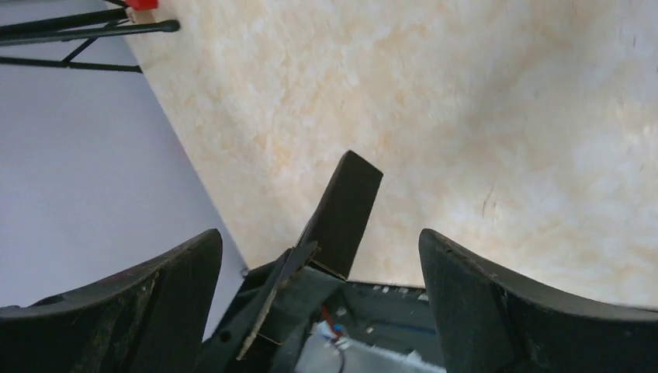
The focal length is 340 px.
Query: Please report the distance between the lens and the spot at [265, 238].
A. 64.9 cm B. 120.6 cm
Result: A. 64.9 cm
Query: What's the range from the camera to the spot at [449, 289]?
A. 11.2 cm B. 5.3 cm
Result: A. 11.2 cm
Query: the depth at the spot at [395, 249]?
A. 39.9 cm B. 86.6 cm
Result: A. 39.9 cm
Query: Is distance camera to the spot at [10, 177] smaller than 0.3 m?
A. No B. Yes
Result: A. No
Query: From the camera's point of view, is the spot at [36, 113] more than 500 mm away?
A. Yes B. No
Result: A. Yes
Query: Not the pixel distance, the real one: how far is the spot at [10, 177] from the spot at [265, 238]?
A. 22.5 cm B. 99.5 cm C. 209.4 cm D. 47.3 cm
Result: D. 47.3 cm
